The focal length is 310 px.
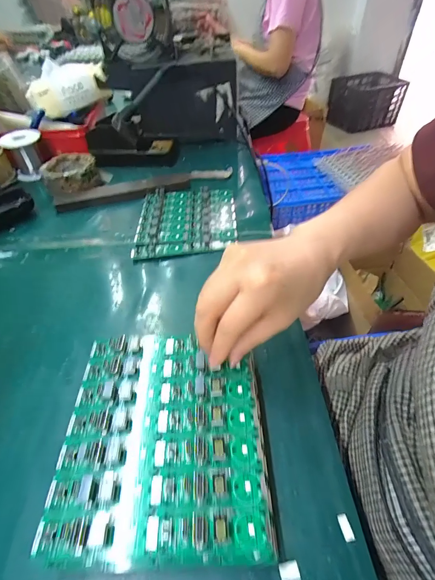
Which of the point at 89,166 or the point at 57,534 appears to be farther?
the point at 89,166

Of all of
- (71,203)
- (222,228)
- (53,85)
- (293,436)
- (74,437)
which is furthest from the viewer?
(53,85)

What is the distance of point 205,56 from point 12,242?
466 millimetres

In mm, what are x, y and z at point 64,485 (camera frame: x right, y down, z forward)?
(-99, 126, 202)

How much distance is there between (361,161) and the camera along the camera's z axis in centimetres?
120.6

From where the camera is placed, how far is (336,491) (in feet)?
0.73

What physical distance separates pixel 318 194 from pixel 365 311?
18.44 inches

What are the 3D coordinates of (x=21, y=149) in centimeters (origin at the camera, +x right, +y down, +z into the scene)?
(-32.1, -22.9, 51.2)

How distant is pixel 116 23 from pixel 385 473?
684 mm

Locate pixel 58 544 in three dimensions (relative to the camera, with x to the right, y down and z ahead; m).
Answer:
(-0.092, 0.147, 0.180)

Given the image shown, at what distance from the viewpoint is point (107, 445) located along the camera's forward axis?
21.9 cm

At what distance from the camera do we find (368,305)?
0.87 metres

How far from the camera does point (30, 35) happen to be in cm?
133.0

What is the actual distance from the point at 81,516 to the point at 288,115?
1606mm

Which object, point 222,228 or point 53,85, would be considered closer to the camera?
point 222,228

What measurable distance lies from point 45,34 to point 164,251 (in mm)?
1804

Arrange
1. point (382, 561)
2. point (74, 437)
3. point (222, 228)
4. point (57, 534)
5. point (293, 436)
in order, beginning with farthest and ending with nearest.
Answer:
point (222, 228) → point (382, 561) → point (293, 436) → point (74, 437) → point (57, 534)

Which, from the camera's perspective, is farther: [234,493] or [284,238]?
[284,238]

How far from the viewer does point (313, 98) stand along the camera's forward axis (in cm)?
237.0

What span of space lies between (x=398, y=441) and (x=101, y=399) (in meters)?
0.25

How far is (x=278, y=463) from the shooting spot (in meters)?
0.23

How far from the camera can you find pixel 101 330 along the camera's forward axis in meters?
0.32

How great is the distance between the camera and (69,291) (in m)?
0.36
